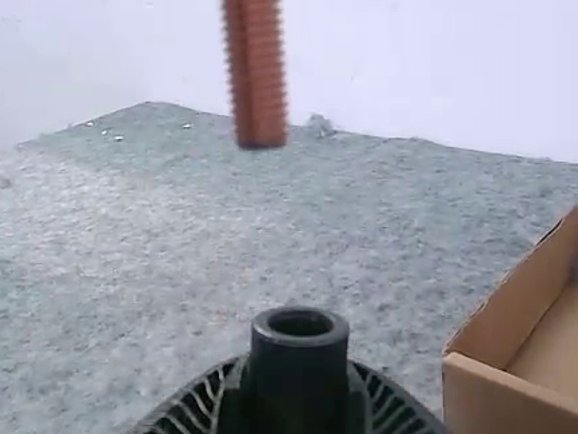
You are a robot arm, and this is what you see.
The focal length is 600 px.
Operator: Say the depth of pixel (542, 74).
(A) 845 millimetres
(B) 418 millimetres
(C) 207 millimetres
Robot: B
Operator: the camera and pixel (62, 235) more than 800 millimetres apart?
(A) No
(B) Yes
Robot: A
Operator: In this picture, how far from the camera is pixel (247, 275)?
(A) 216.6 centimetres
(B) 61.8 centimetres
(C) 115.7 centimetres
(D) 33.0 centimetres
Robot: D
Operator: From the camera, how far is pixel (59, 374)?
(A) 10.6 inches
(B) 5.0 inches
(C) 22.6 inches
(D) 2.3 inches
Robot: A
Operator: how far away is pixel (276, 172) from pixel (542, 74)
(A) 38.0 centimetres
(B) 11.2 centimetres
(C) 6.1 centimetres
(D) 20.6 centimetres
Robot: D
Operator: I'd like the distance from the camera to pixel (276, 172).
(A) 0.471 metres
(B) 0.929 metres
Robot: A
